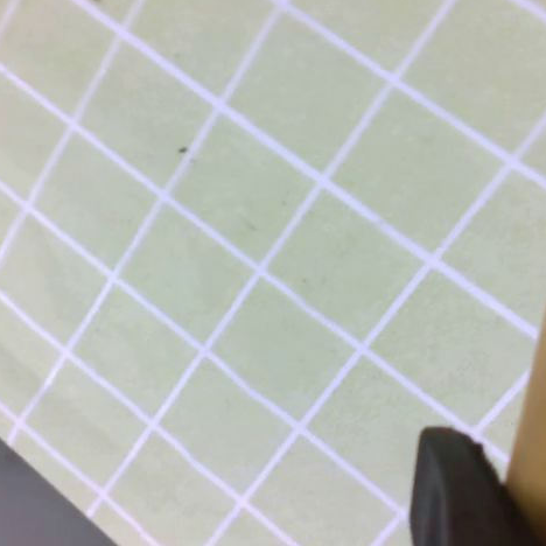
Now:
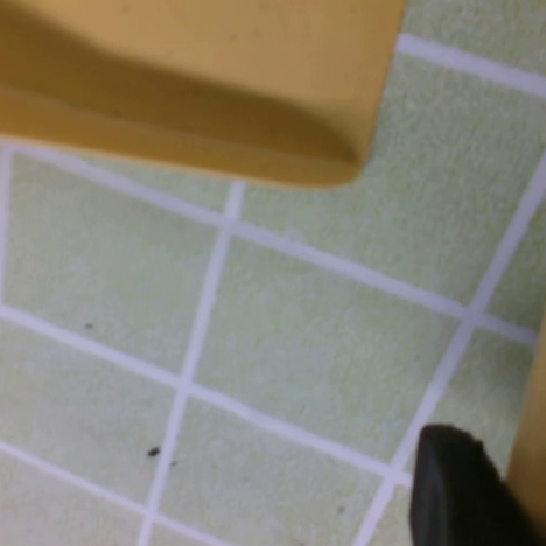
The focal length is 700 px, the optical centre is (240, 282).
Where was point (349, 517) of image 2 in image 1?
[288, 210]
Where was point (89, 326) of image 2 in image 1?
[177, 55]
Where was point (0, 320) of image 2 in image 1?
[122, 42]
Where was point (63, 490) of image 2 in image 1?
[112, 172]
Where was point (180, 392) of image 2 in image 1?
[215, 110]
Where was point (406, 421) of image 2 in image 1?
[341, 145]
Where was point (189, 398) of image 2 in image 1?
[220, 115]
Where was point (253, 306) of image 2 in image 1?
[279, 58]
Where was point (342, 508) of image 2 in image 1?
[286, 203]
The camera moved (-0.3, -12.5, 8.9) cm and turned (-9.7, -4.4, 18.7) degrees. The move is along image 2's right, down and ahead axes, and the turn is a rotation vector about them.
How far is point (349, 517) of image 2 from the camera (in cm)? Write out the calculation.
In image 1: (288, 210)
Lens distortion: small
Corrected for the turn = (288, 210) rotated by (9.7, 4.4, -18.7) degrees = (298, 67)
Shift in y = 67 − 517 = -450 px
Pixels from centre = 67 − 282 = -215 px
Depth = (focal length × move down − pixels from centre × move ahead) ÷ shift = (700 × (-12.5) − (-215) × 8.9) ÷ (-450) = (-8750 − (-1913.5)) ÷ (-450) = -6836.5 ÷ (-450) = 15.2 cm
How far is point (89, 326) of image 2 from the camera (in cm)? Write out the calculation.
In image 1: (177, 55)
Lens distortion: small
Corrected for the turn = (177, 55) rotated by (9.7, 4.4, -18.7) degrees = (134, -54)
Shift in y = -54 − 326 = -380 px
Pixels from centre = -54 − 282 = -336 px
Depth = (focal length × move down − pixels from centre × move ahead) ÷ shift = (700 × (-12.5) − (-336) × 8.9) ÷ (-380) = (-8750 − (-2990.4)) ÷ (-380) = -5759.6 ÷ (-380) = 15.2 cm
